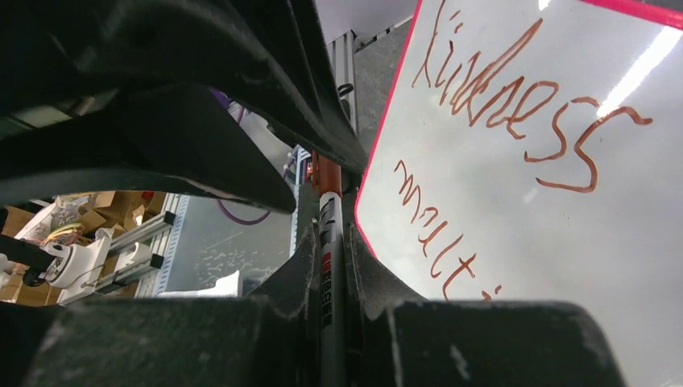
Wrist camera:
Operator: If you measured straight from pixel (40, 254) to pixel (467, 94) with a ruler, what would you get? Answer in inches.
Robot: 40.5
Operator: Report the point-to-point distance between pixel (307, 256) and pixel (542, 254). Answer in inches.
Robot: 6.9
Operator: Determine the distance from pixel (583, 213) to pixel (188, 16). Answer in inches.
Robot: 8.2
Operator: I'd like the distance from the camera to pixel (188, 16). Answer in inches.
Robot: 2.7
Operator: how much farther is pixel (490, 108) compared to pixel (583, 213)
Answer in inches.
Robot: 2.2
